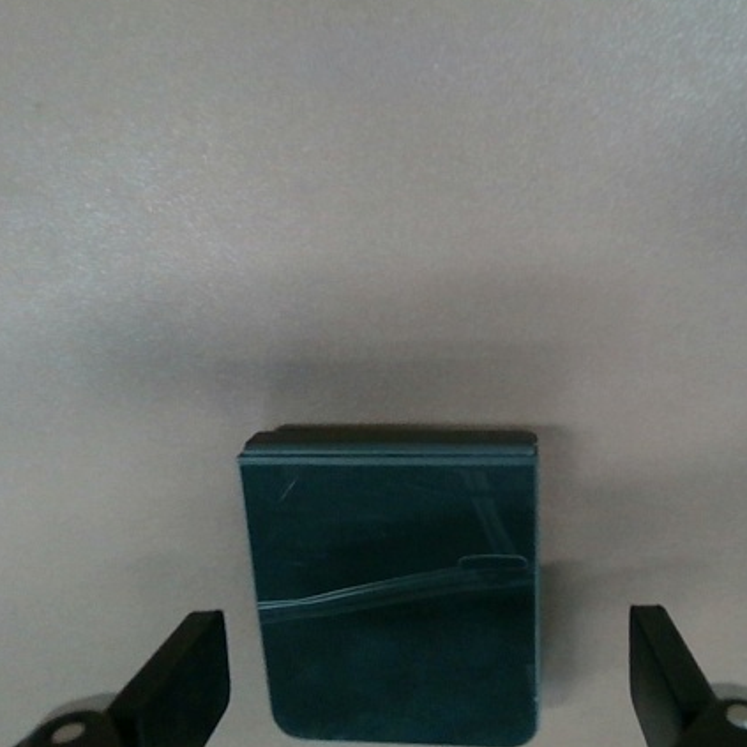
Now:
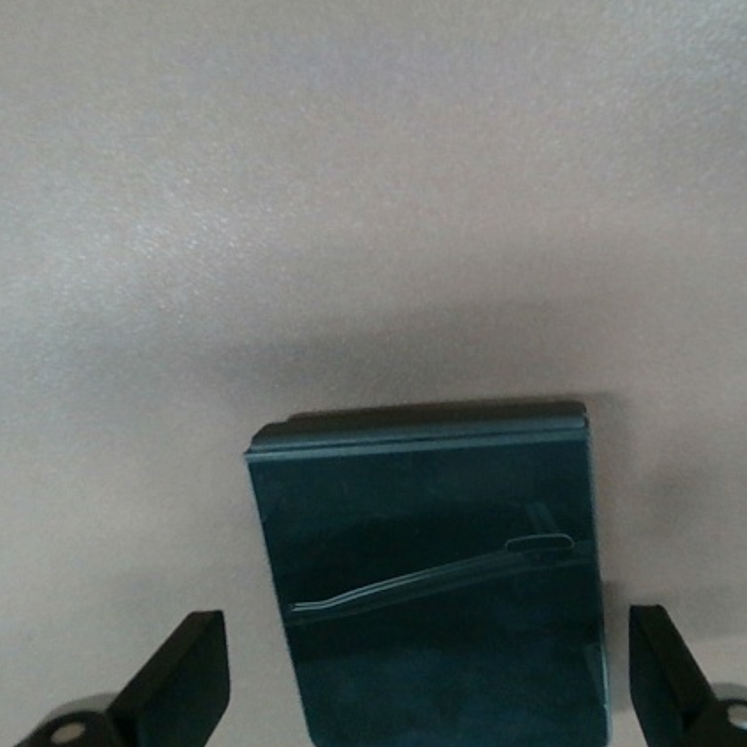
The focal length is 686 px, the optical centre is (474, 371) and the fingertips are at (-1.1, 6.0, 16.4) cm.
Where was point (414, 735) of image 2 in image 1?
[366, 717]
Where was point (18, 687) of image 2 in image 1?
[1, 658]
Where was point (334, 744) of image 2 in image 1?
[294, 722]
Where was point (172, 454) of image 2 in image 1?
[168, 453]
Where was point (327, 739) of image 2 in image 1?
[288, 718]
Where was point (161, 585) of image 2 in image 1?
[145, 570]
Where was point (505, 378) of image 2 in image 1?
[470, 406]
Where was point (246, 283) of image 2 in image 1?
[250, 307]
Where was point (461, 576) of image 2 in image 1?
[422, 588]
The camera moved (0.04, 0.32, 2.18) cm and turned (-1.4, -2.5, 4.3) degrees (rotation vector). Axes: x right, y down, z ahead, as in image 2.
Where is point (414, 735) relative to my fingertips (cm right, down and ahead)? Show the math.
Same point in image 1: (366, 717)
Lens distortion: small
With the camera's turn undone = (366, 717) rotated by (1.4, 2.5, -4.3) degrees = (423, 700)
Shift in y = 700 - 735 = -35 px
Pixels from centre = 700 - 371 = 329 px
Depth = (focal length × move down - pixels from centre × move ahead) / shift = (686 × 0.32 - 329 × 2.18) / (-35) = (219.52 - 717.22) / (-35) = -497.7 / (-35) = 14.2 cm
Right of the camera = (x - centre x) × depth / focal length = (414 - 474) × 14.2 / 686 = -1.2 cm
Down from the camera = (y - centre y) × depth / focal length = (735 - 371) × 14.2 / 686 = 7.5 cm
From the fingertips = (right, down, depth) - fingertips = (-1.2, 7.5, 14.2) - (-1.1, 6.0, 16.4) = (-0.1, 1.5, -2.2) cm
Between the fingers? maybe
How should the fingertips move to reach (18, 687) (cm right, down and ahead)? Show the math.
Same point in image 1: (1, 658)
Lens distortion: small
With the camera's turn undone = (1, 658) rotated by (1.4, 2.5, -4.3) degrees = (69, 663)
Shift in x = 69 - 18 = 51 px
Pixels from centre = 69 - 474 = -405 px
Depth = (focal length × move right - pixels from centre × move ahead) / shift = (686 × 0.04 - (-405) × 2.18) / 51 = (27.44 - (-882.9)) / 51 = 910.34 / 51 = 17.8 cm
Right of the camera ≈ -12.0 cm
Down from the camera ≈ 8.3 cm
From the fingertips = (right, down, depth) - fingertips = (-12.0, 8.3, 17.8) - (-1.1, 6.0, 16.4) = (-10.9, 2.3, 1.4) cm
Between the fingers? no
